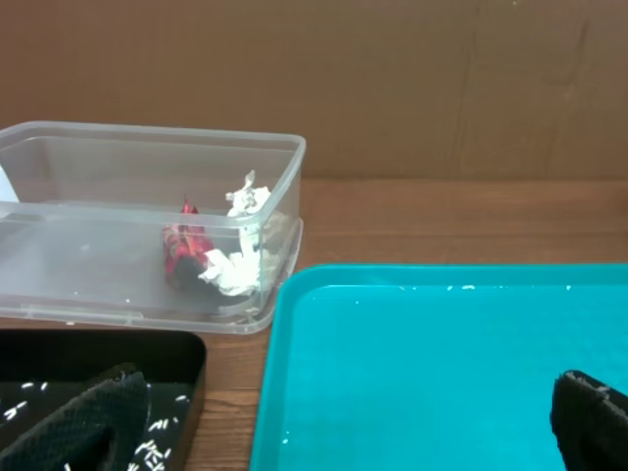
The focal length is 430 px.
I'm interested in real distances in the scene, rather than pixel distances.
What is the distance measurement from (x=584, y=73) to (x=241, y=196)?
0.473 m

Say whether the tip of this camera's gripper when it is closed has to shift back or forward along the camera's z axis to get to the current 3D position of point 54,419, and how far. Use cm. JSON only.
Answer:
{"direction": "back", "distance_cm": 2.4}

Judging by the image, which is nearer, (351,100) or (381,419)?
(381,419)

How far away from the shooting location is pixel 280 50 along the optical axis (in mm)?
534

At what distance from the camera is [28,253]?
1.139ft

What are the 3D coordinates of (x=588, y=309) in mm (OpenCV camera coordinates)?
(242, 65, 353)

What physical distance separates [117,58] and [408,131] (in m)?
0.385

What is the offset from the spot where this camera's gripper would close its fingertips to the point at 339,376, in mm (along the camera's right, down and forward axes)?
(11, 66, 208)

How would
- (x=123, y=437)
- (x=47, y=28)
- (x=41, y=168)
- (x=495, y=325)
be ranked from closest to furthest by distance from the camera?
1. (x=123, y=437)
2. (x=495, y=325)
3. (x=41, y=168)
4. (x=47, y=28)

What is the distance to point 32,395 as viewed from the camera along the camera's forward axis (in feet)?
0.976

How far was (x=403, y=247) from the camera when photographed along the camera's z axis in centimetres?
45.1

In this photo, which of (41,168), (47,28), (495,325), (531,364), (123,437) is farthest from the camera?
(47,28)

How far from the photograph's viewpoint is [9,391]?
301mm

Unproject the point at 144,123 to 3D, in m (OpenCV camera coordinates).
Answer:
(-0.227, -0.151, 0.595)

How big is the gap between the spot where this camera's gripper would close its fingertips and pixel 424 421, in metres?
0.203

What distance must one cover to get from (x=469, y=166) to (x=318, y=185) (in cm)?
22.2

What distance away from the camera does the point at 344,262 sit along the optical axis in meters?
0.431

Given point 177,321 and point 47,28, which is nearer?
point 177,321

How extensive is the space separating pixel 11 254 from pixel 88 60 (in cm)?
31.3

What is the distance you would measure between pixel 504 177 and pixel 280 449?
1.686 feet

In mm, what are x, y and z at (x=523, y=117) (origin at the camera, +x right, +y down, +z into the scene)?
(291, -164, 563)

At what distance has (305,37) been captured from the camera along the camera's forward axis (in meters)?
0.525

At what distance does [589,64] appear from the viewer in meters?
0.525

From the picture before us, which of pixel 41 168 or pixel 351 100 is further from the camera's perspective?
pixel 351 100

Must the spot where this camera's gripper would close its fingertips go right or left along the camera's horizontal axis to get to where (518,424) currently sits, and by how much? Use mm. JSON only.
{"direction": "right", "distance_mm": 125}

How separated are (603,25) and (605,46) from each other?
0.026 metres

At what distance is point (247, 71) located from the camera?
0.550 m
